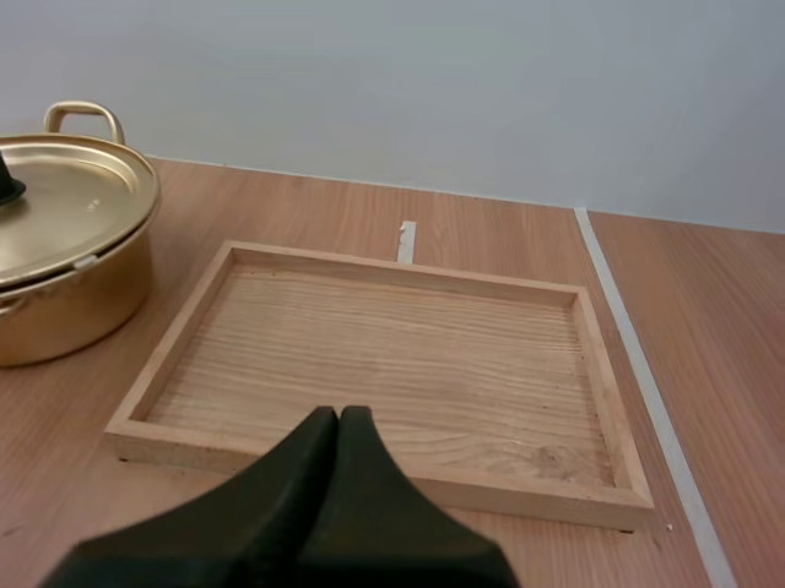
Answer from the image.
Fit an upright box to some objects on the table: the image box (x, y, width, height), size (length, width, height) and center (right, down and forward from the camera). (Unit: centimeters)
wooden tray: [107, 243, 546, 287]; [25.7, 15.7, 2.4]; [0.0, 4.1, 28.4] cm

